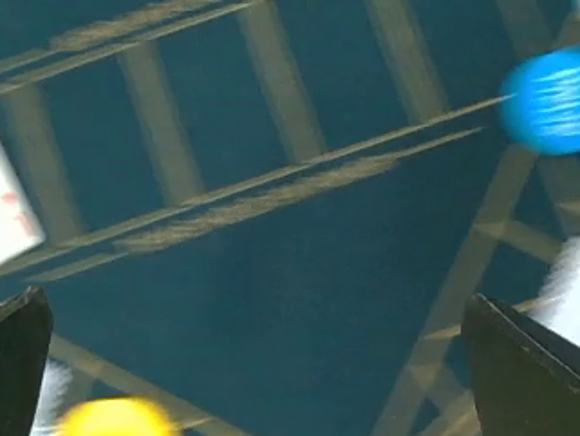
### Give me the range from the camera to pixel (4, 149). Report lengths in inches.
Approximately 13.8in.

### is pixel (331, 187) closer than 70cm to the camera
yes

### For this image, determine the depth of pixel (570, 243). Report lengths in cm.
It's 34.3cm away.

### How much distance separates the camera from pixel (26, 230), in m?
Maybe 0.346m.

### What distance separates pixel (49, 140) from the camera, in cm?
The depth is 35.1cm.

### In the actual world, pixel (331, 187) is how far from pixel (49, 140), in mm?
Roughly 142mm in a straight line.

